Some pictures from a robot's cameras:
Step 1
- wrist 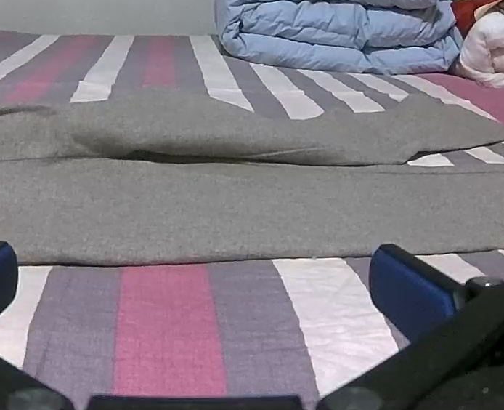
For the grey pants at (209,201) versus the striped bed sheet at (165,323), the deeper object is the grey pants.
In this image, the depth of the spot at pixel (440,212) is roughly 47.6 cm.
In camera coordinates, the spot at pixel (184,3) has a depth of 182.7 cm.
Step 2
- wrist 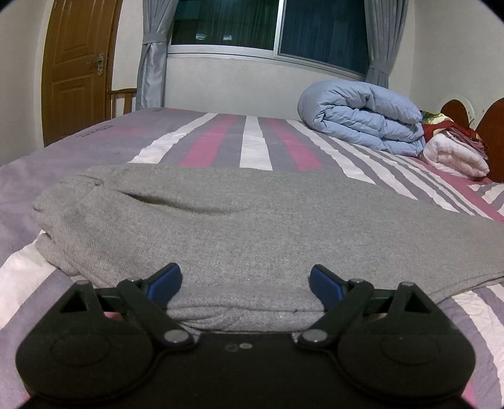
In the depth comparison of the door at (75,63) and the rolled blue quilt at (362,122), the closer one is the rolled blue quilt.
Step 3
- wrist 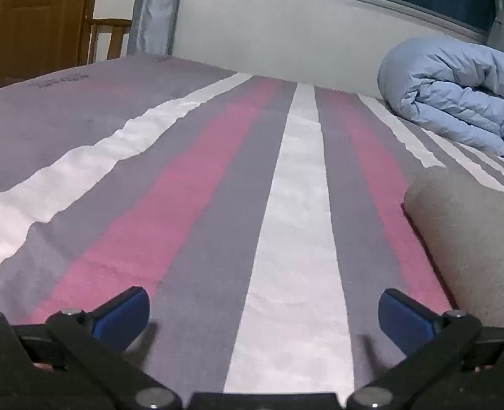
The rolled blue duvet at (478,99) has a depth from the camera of 75.2 cm.
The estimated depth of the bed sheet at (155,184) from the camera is 29.7 cm.
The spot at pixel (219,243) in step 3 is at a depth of 23.2 cm.
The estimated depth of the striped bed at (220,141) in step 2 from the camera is 50.6 cm.
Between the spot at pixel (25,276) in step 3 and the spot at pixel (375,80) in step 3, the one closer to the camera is the spot at pixel (25,276) in step 3.
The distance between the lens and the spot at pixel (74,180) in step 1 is 44.9 cm.
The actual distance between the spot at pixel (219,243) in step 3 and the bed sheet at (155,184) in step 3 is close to 9.6 cm.
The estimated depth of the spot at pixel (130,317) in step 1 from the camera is 29.2 cm.
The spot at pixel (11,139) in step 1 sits 49.8 cm from the camera.
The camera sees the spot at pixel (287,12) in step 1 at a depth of 104.9 cm.
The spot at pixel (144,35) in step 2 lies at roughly 112.8 cm from the camera.
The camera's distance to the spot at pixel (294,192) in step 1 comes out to 48.9 cm.
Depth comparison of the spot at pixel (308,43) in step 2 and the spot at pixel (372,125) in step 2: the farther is the spot at pixel (308,43) in step 2.
